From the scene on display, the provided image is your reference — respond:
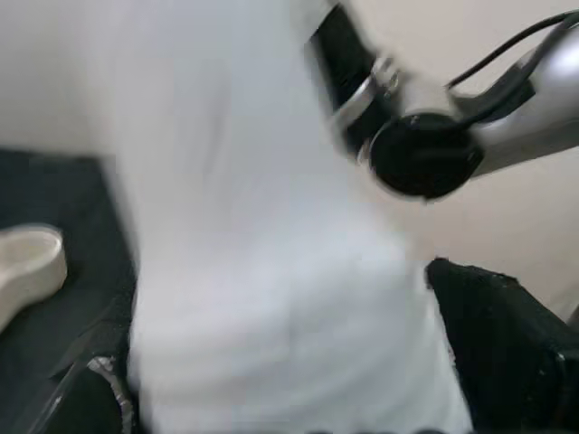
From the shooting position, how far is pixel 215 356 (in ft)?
0.205

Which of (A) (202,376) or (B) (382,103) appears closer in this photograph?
(A) (202,376)

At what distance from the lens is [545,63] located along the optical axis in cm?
21.2

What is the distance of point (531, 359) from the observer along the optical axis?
0.065 metres

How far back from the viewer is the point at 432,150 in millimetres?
233

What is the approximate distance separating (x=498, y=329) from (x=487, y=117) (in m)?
0.196

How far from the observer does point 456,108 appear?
23.1 centimetres

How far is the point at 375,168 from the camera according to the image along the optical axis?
245mm

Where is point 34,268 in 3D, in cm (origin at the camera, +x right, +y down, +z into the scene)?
(-21.9, 4.3, 31.5)

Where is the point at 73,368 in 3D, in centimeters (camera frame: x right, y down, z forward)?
(-3.6, 2.5, 6.2)

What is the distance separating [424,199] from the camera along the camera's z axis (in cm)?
25.8

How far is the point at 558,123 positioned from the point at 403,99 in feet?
0.293

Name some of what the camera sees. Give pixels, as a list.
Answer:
- leg (272, 272)

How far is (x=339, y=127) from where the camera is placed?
0.244m

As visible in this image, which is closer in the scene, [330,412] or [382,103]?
[330,412]

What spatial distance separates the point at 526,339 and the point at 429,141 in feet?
0.599
